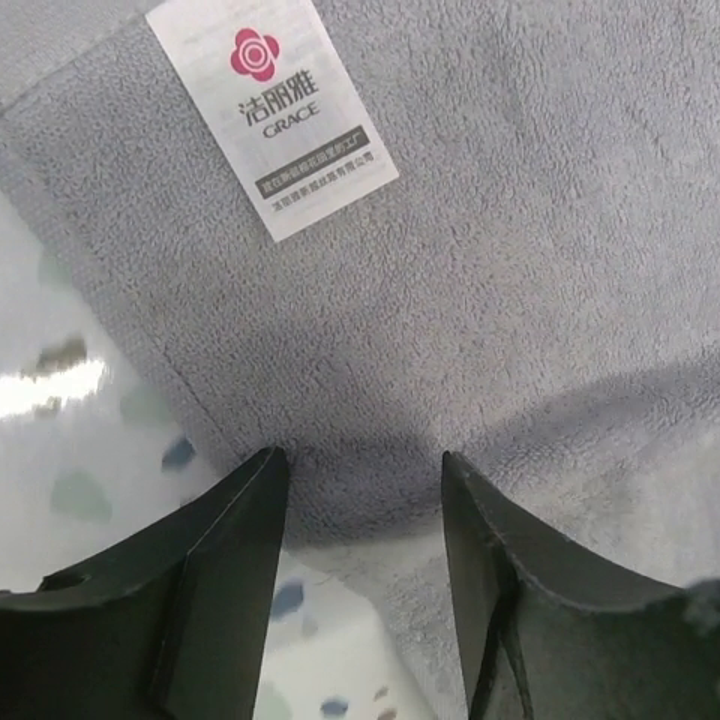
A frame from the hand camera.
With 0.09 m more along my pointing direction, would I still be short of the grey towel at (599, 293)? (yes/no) no
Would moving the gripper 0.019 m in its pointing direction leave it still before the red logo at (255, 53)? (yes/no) yes
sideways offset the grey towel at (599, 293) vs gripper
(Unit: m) 0.064 right
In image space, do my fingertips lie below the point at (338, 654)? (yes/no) no
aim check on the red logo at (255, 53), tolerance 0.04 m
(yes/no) no
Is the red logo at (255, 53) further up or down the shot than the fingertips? up
